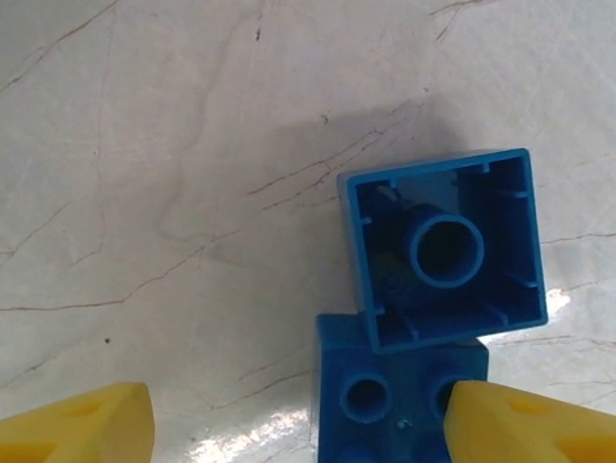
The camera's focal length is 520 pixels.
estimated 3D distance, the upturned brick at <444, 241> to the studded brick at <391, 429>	3.7 centimetres
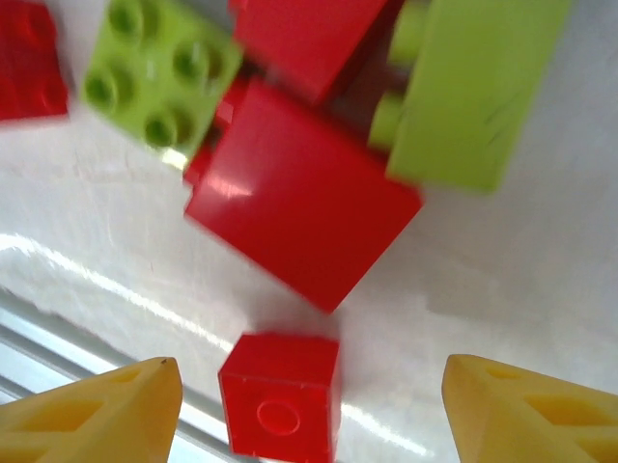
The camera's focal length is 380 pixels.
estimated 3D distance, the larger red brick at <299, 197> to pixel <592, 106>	6.9 centimetres
